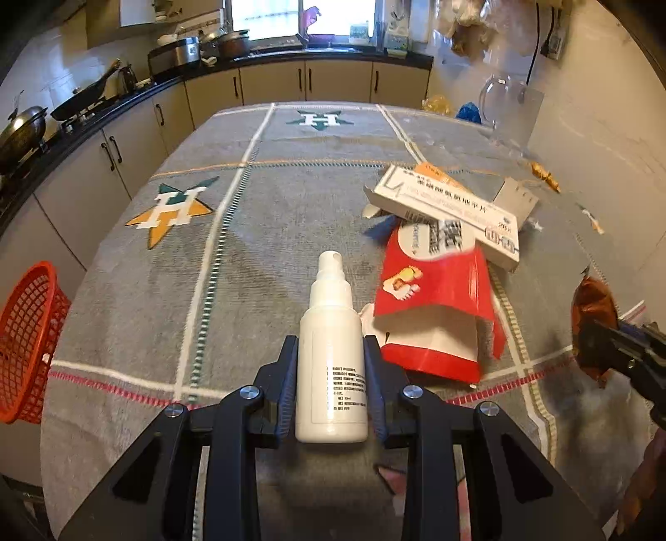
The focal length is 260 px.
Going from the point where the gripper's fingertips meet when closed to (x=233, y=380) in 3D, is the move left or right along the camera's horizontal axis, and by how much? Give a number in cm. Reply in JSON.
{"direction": "left", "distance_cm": 5.2}

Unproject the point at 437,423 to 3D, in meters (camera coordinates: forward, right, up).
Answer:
(0.062, 0.031, -0.043)

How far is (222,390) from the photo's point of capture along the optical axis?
11.7 cm

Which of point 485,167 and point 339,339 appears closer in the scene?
point 339,339

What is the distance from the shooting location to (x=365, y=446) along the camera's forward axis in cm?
10.4

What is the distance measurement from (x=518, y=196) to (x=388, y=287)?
0.142 metres

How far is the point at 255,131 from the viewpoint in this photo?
0.324 meters

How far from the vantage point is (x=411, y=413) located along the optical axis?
71mm

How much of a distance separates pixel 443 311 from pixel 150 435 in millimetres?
136

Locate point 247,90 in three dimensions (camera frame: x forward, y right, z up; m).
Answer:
(1.117, -0.481, 1.059)

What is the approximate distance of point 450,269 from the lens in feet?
0.405

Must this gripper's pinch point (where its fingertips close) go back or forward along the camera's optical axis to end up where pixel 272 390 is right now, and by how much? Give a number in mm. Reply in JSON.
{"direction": "back", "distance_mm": 49}

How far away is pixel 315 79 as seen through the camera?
1.099 meters

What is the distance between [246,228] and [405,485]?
0.201 m

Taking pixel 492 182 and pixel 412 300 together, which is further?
pixel 492 182

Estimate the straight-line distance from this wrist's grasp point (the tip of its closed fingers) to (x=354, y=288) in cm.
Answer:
4.4

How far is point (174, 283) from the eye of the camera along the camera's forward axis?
15.6 cm

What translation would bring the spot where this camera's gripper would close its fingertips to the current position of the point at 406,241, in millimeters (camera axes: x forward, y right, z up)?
(25, 48, 57)

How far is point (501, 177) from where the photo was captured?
0.927 ft

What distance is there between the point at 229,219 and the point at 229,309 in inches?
3.46

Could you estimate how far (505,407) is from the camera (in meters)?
0.111

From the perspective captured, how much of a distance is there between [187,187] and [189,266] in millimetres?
121

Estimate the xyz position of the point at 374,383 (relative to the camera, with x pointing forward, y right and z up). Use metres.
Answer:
(0.087, 0.016, -0.039)

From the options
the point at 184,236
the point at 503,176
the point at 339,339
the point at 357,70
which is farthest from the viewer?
the point at 357,70

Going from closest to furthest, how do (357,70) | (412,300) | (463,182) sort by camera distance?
1. (412,300)
2. (463,182)
3. (357,70)

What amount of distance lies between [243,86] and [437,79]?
3.508 feet

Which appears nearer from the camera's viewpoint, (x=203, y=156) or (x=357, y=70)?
(x=203, y=156)
